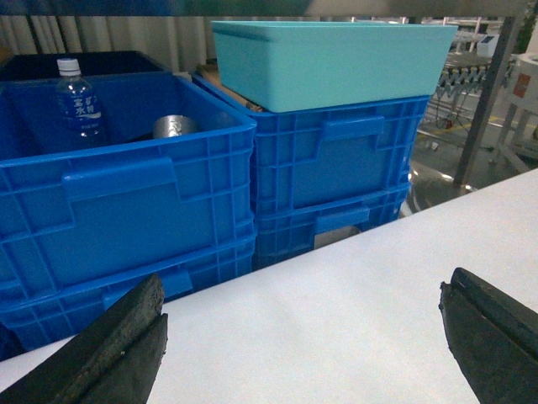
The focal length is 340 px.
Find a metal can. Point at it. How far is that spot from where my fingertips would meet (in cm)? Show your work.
Where the fingertips would meet: at (306, 286), depth ≈ 10.0 cm
Metal can: at (175, 127), depth ≈ 53.9 cm
Ahead = object depth - fingertip depth = 53.9 - 10.0 = 43.9 cm
Right of the fingertips ≈ -16.9 cm
Down from the fingertips ≈ -15.2 cm
Distance = sqrt(ahead^2 + right^2 + down^2) = sqrt(43.9^2 + (-16.9)^2 + (-15.2)^2) = 49.4 cm
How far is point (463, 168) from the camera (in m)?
1.274
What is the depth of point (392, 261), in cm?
50.9
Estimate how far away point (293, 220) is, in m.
0.536
